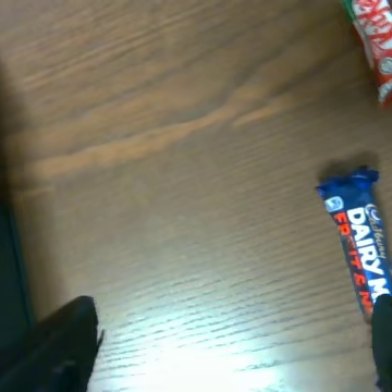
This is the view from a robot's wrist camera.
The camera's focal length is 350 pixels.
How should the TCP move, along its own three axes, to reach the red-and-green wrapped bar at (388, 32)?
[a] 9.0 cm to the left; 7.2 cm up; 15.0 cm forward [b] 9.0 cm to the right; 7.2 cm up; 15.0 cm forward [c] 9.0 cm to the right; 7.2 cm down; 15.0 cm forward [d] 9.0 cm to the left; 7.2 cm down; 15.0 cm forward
b
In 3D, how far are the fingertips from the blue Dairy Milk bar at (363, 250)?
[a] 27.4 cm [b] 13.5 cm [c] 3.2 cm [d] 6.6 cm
b
